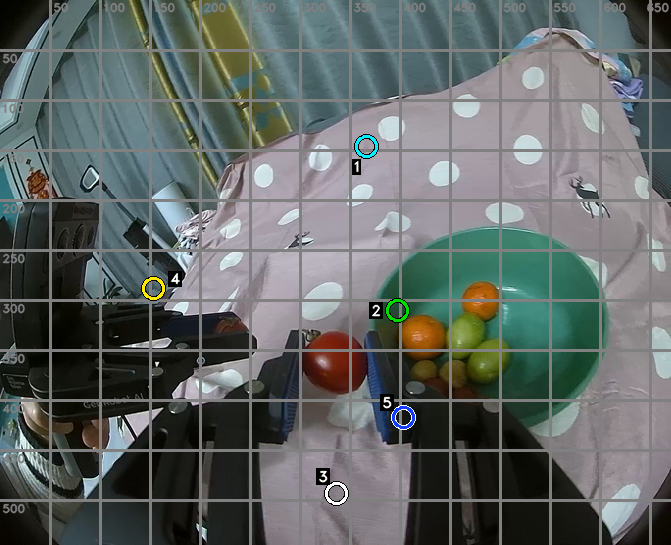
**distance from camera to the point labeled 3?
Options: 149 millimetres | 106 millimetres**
149 millimetres

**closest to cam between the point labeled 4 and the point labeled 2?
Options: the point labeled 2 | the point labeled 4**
the point labeled 2

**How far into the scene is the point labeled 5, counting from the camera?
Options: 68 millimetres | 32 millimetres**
68 millimetres

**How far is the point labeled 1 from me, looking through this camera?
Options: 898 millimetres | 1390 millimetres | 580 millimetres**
580 millimetres

